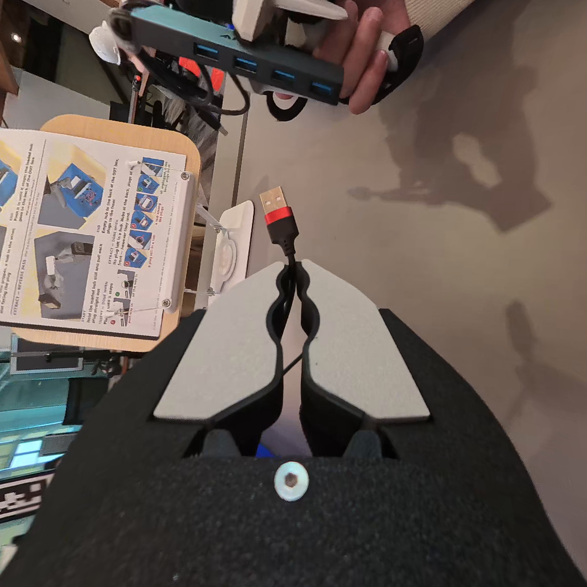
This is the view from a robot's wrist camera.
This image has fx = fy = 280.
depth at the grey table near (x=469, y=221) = 8.4 inches
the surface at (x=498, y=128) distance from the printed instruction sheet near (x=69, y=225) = 20.6 inches
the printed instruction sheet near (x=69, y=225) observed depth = 16.3 inches
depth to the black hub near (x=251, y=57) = 5.4 inches
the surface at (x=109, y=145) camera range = 16.6 inches
